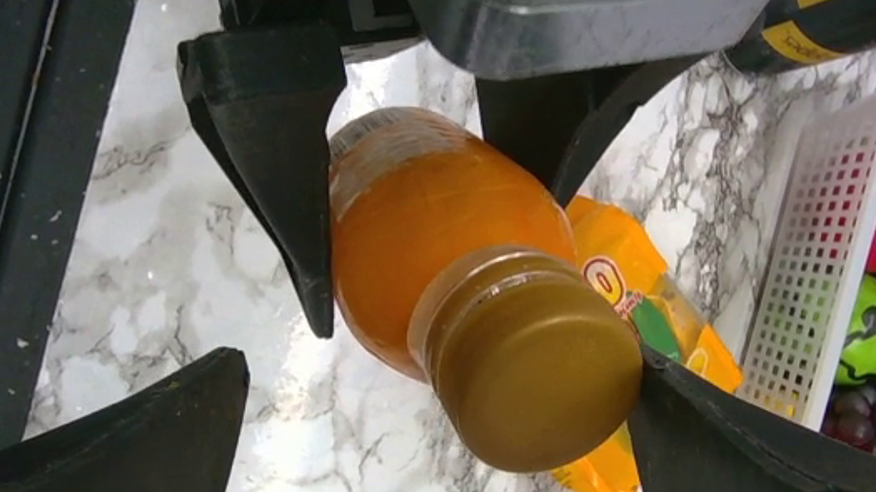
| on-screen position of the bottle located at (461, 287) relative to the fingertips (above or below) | Above. |
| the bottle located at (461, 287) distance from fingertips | 2.5 centimeters. |
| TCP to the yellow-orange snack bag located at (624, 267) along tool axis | 16.1 centimeters. |
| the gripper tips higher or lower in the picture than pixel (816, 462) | Higher. |
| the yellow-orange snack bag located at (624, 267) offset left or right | Right: 10.3 centimeters. |
